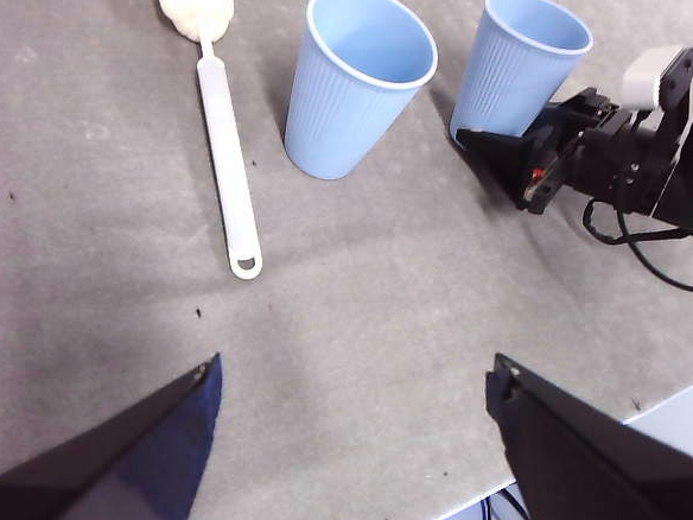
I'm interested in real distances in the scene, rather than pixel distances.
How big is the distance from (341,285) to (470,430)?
0.405ft

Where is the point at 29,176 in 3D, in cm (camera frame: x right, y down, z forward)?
(-18.4, -4.9, 31.8)

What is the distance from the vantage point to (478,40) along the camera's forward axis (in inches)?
15.15

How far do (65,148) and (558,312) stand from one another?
0.357 meters

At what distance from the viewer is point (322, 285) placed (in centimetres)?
35.0

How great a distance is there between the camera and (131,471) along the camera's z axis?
0.089 meters

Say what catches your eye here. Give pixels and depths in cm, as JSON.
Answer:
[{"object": "brush", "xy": [223, 158], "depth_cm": 35.1}]

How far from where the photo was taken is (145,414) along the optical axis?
0.328ft

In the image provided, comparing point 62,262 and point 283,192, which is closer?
point 62,262

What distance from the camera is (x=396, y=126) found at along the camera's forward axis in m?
0.444

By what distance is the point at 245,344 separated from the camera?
1.030 feet

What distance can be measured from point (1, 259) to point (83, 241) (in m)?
0.040

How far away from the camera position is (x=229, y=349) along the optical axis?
0.310 metres

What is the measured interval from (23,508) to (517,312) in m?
0.369

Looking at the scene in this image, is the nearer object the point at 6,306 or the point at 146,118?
the point at 6,306

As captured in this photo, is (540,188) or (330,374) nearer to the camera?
(330,374)

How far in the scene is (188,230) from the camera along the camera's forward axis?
0.336m

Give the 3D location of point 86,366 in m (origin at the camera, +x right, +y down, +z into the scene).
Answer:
(-0.133, 0.055, 0.280)
